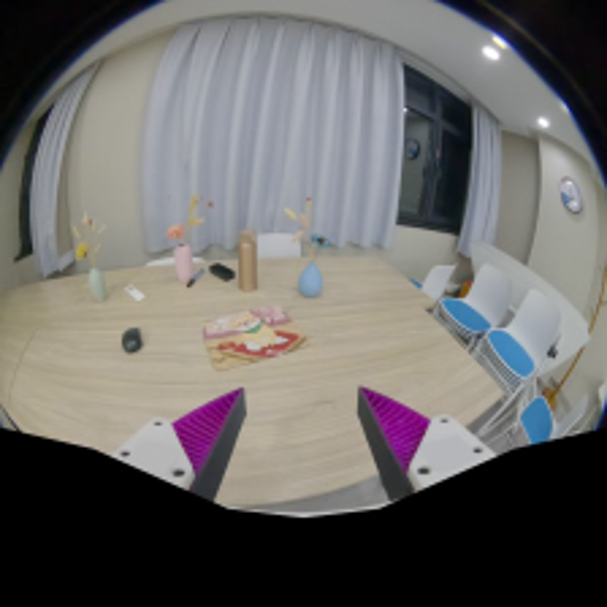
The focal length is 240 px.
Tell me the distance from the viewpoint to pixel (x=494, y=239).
about 201 centimeters
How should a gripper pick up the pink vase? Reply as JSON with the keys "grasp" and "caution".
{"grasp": "close gently around the sides of the vase body", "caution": "keep it upright and avoid crushing the flowers"}
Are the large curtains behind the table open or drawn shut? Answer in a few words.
Drawn shut
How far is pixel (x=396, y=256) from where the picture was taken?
about 188 centimeters
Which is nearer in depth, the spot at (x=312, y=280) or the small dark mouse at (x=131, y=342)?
the small dark mouse
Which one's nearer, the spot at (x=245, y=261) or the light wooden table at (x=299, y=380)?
the light wooden table
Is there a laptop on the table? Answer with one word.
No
